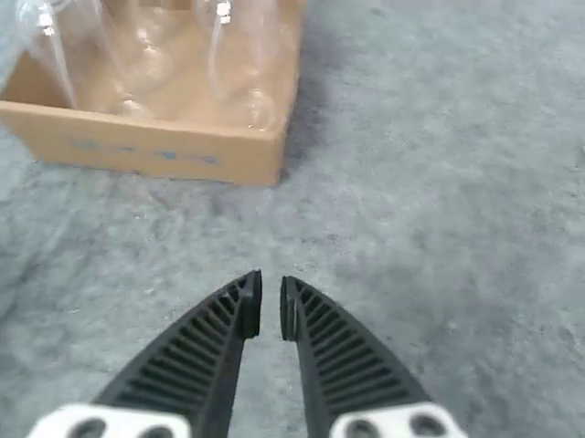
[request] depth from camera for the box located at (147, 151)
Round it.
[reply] 0.23m
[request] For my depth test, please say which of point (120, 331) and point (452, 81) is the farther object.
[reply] Point (452, 81)
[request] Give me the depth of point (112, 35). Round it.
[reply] 0.32m
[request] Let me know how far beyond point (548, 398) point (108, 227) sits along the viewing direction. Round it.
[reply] 0.04m
